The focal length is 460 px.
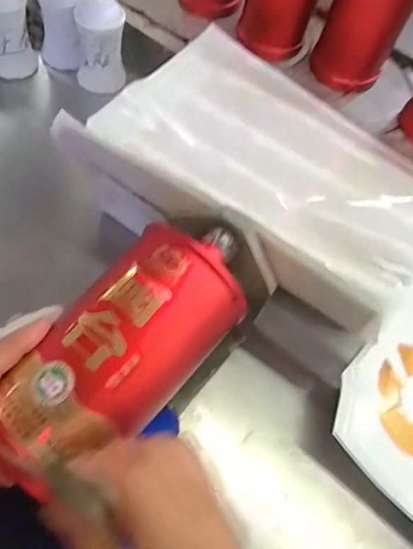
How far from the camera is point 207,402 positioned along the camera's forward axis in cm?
37.9

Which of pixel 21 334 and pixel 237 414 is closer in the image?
pixel 21 334

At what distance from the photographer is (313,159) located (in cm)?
45.9

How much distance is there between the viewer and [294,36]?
1.900ft

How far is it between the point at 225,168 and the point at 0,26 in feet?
1.00

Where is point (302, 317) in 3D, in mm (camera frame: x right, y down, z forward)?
(76, 35, 379)

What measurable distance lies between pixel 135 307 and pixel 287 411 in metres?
0.20

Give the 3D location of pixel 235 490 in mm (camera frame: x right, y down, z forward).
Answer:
(20, 161, 344)

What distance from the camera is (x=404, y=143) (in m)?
0.55

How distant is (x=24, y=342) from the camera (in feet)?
0.85

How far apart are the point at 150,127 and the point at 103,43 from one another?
145 millimetres

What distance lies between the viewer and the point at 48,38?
53.6 centimetres

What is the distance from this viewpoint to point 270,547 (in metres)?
0.33

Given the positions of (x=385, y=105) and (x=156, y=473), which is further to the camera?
(x=385, y=105)

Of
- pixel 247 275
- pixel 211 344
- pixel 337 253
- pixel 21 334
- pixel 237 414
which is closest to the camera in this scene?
pixel 21 334

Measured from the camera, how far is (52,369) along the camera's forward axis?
0.25m

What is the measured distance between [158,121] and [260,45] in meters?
0.24

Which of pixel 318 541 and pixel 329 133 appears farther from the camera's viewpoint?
pixel 329 133

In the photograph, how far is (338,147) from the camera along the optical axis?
1.541 ft

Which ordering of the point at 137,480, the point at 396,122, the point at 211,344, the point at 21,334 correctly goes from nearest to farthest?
the point at 137,480 < the point at 21,334 < the point at 211,344 < the point at 396,122

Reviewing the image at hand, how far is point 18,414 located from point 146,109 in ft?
1.06

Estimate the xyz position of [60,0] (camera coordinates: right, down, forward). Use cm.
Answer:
(-16.5, -31.0, 50.1)

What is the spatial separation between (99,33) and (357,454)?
0.48 m
